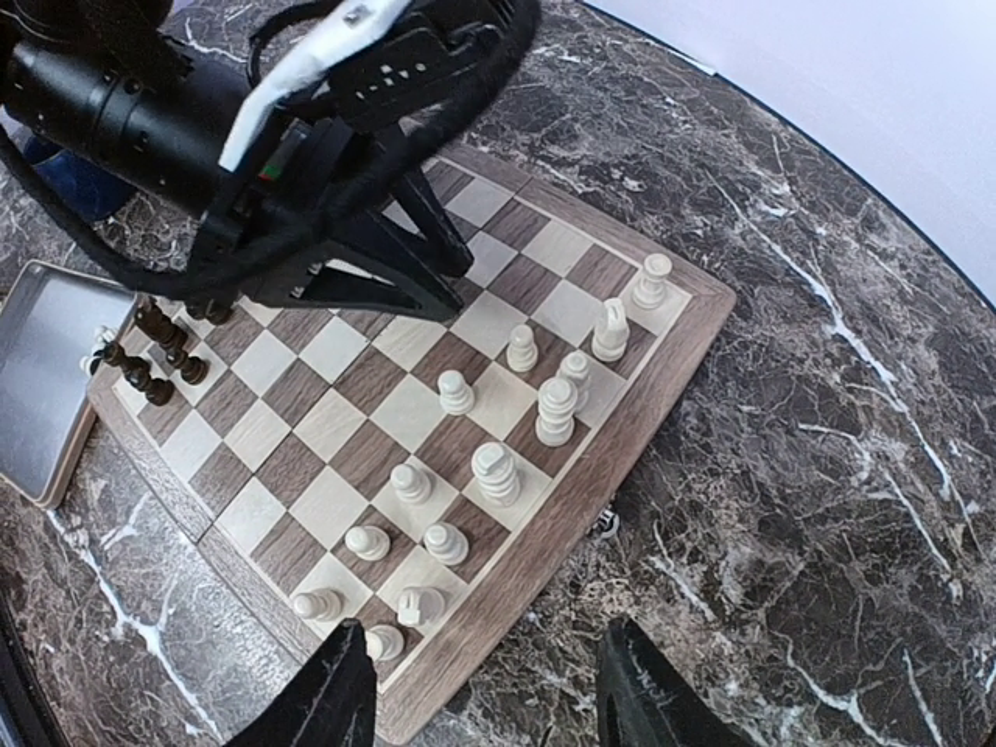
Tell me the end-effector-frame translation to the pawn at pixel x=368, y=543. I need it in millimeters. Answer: 52 mm to the left, 77 mm down, 108 mm forward
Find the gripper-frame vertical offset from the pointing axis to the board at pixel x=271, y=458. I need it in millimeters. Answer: 61 mm down
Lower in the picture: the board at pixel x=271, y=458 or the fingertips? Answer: the fingertips
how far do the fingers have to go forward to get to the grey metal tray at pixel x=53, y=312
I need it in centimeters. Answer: about 26.1 cm
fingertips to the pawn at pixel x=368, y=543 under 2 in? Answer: no
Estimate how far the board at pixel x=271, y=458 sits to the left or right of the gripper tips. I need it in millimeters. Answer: 108 mm to the left
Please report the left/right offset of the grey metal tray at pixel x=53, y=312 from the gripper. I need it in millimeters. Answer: 351 mm to the left
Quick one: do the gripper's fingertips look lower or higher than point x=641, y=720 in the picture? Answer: higher
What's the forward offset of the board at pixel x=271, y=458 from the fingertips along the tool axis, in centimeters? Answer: about 14.9 cm
